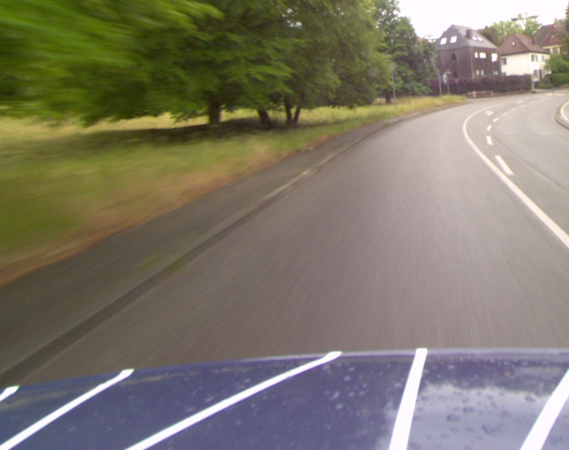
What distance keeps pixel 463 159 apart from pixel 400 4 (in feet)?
160

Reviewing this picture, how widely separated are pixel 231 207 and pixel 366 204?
2.07 m

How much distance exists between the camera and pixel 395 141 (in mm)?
17278

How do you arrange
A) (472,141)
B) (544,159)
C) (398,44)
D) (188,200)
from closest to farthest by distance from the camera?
(188,200) → (544,159) → (472,141) → (398,44)

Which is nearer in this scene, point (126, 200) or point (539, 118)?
point (126, 200)

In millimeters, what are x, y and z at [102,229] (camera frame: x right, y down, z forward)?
(-1981, -18, 6738)

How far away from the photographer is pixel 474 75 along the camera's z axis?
68827mm

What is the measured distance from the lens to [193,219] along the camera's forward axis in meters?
7.63

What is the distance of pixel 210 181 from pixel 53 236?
126 inches

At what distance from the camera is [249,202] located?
8.32 metres

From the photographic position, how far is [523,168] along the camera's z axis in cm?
1002

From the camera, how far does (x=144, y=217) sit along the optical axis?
759 centimetres

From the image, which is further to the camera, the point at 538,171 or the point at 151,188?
the point at 538,171

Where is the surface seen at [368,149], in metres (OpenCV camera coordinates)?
(2.68, -2.28, 15.51)

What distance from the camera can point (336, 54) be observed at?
58.9 feet

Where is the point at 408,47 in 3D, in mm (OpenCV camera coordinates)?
(13252, -18849, 50136)

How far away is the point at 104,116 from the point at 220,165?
692 centimetres

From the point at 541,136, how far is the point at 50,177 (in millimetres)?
14965

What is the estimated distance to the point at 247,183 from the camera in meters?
10.2

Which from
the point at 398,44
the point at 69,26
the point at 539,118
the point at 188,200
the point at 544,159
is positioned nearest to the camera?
the point at 69,26

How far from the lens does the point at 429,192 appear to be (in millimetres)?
8459

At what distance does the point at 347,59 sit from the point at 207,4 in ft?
19.1

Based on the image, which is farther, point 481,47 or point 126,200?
point 481,47
